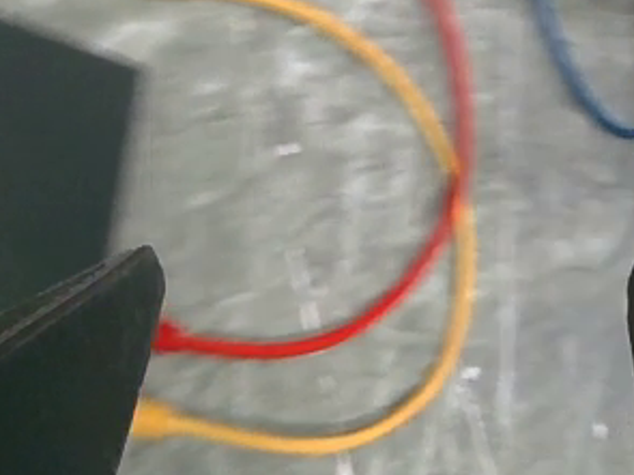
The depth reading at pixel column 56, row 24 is 30.6 centimetres.
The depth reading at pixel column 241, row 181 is 34.3 centimetres.
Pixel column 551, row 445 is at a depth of 43.4 centimetres.
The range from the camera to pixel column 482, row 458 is 40.4 centimetres.
